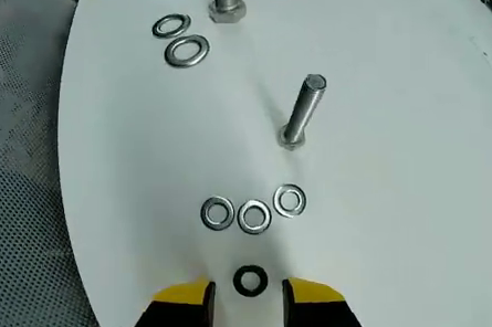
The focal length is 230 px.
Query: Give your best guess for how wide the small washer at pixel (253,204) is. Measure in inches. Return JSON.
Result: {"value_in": 0.7}
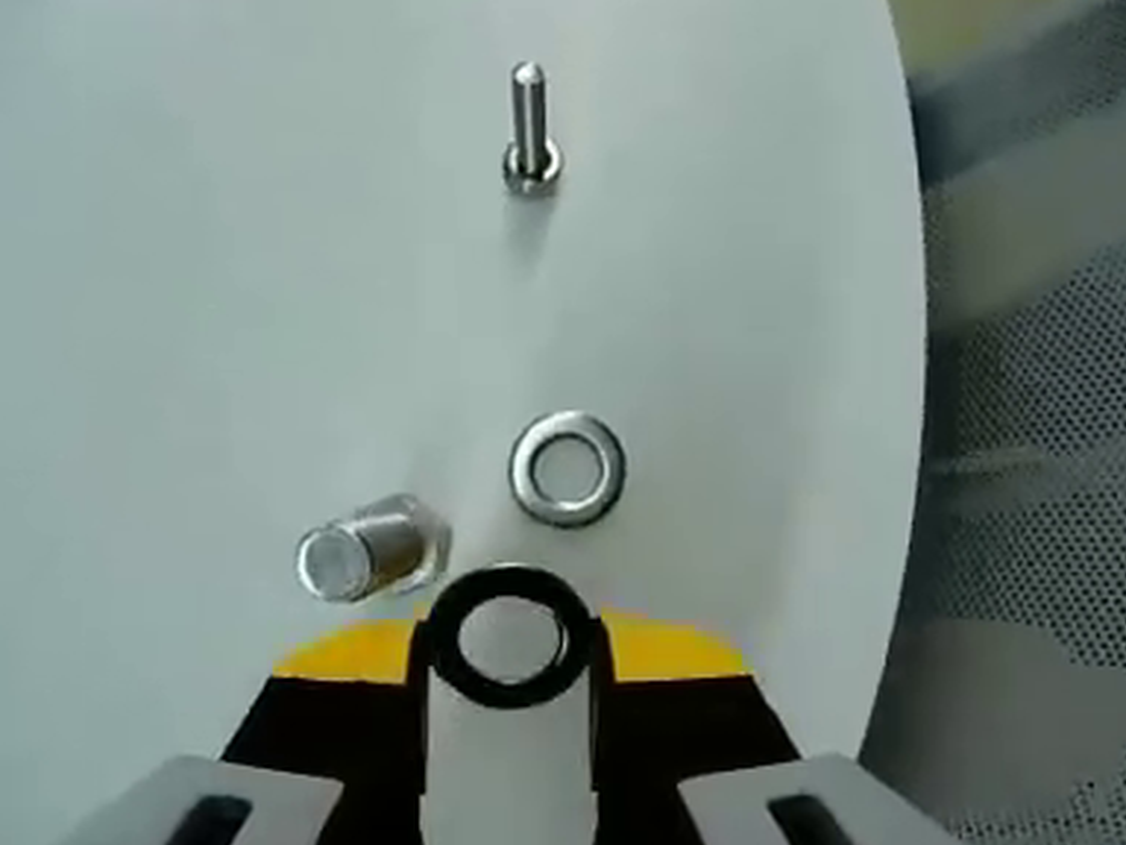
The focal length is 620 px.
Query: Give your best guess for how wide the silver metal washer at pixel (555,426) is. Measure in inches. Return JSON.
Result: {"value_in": 1.5}
